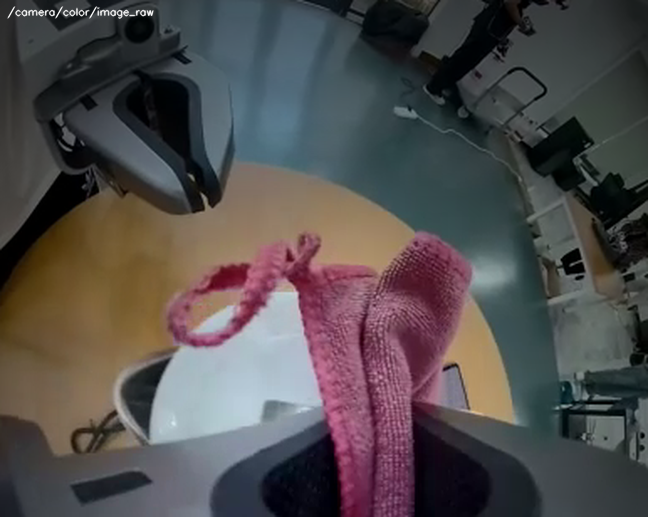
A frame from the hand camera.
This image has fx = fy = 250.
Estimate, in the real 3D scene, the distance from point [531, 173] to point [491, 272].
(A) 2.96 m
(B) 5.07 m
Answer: (A) 2.96 m
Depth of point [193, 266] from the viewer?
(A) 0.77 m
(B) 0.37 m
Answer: (B) 0.37 m
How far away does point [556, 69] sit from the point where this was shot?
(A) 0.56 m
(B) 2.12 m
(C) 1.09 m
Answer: (B) 2.12 m
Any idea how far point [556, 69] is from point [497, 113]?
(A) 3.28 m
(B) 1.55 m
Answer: (B) 1.55 m
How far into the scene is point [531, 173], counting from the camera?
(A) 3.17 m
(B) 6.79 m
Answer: (A) 3.17 m
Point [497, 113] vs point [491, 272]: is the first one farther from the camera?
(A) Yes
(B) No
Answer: (A) Yes
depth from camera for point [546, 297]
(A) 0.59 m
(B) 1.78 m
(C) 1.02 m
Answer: (B) 1.78 m
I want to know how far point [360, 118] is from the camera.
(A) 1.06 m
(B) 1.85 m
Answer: (B) 1.85 m
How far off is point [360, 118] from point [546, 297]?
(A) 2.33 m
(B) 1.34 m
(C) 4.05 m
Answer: (A) 2.33 m
